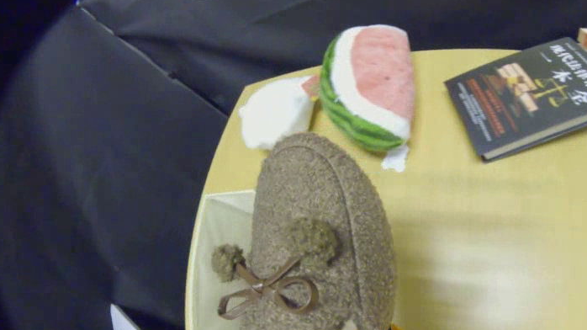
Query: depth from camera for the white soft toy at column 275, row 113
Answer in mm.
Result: Around 492 millimeters
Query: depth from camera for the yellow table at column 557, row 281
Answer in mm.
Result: Around 188 millimeters
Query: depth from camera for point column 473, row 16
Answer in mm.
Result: Around 443 millimeters
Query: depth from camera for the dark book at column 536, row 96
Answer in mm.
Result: Around 260 millimeters
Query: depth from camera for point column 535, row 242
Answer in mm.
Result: Around 235 millimeters
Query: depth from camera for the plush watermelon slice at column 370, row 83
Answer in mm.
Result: Around 373 millimeters
